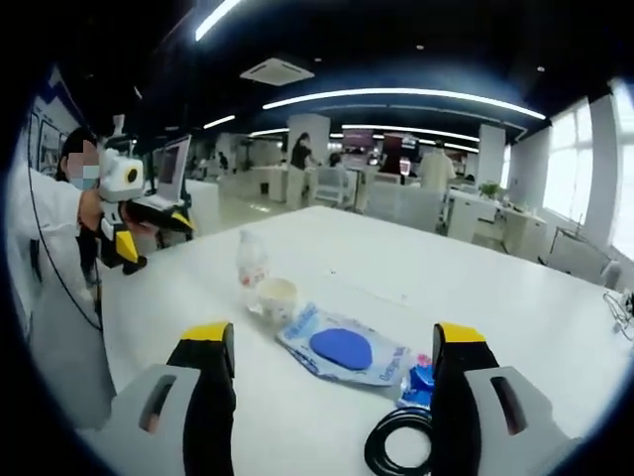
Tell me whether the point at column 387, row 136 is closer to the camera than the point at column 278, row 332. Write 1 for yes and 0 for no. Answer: 0
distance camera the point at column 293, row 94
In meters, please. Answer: 4.04
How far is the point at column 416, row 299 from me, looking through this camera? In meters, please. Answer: 0.46
